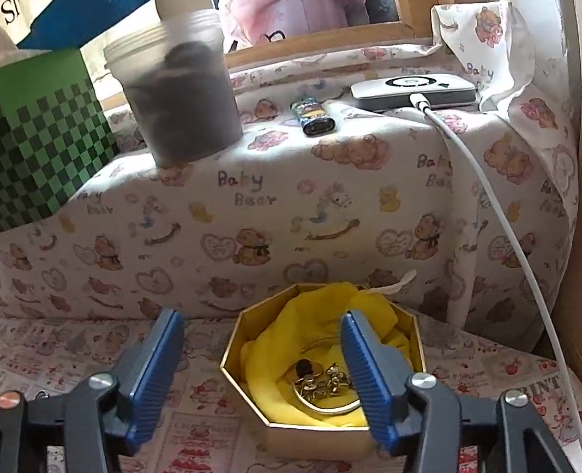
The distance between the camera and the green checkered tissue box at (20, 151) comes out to 184 mm.
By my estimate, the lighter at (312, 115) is 223 mm from the camera.
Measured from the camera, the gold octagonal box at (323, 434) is 144 mm away.
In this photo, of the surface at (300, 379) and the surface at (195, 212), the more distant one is the surface at (195, 212).
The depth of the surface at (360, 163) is 203 mm.
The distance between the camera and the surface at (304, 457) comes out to 162 mm.
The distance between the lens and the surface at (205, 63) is 203 mm.
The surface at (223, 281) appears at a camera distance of 271 mm.
